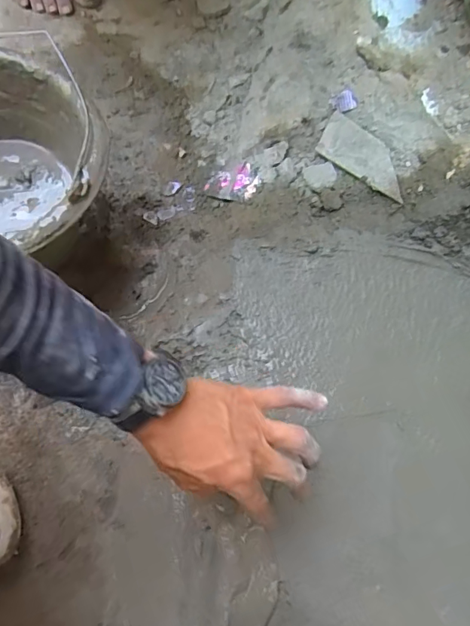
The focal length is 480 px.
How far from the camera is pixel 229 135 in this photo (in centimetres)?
66.4

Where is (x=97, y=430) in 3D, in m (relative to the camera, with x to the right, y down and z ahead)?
(-0.152, 0.131, 0.531)

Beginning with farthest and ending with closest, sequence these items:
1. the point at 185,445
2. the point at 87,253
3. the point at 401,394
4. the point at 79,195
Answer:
1. the point at 87,253
2. the point at 401,394
3. the point at 79,195
4. the point at 185,445

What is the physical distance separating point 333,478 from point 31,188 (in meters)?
0.465

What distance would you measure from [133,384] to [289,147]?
0.420 meters

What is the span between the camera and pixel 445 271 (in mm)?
577

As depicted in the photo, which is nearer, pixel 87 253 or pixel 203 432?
pixel 203 432

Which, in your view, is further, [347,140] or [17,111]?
[347,140]

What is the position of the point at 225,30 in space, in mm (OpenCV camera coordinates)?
(-15, -443, 752)

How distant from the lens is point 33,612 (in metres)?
0.467

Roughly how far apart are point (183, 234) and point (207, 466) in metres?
0.340

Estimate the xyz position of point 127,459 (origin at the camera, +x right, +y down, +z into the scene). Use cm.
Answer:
(-11.7, 16.0, 52.1)

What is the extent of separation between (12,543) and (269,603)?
25.3cm

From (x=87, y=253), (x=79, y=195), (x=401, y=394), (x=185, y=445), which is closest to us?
(x=185, y=445)

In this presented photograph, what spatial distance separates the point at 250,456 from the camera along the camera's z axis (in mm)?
375

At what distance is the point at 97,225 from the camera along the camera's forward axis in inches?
24.28

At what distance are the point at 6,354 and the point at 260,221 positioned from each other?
1.238 feet

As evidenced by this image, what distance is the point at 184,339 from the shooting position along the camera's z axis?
0.557 metres

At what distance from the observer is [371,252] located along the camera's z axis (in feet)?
1.917

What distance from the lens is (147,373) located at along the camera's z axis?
34.8cm

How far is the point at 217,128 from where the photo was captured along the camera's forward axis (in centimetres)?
67.5

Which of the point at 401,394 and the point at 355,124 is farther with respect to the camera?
the point at 355,124

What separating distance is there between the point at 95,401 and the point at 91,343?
4.2 cm
